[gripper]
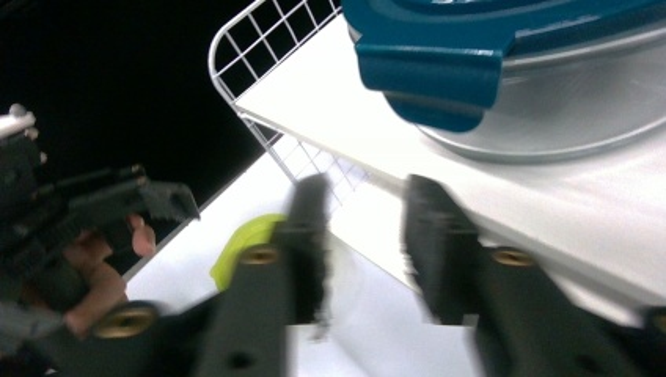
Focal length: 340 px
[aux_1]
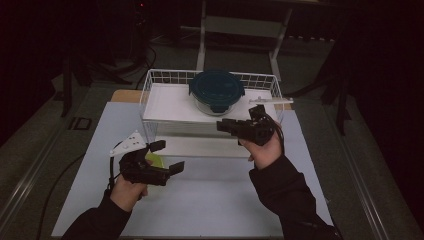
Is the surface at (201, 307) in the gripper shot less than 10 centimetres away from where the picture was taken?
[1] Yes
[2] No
1
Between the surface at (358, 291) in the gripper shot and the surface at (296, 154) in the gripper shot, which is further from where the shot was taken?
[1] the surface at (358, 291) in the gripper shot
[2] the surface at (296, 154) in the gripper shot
2
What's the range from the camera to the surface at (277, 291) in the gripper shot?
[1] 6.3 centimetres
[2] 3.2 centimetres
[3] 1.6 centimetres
1
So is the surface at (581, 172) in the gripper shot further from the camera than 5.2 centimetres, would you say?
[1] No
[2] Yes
2
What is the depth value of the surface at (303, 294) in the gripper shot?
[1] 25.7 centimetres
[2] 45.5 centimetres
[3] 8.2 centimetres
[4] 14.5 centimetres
3
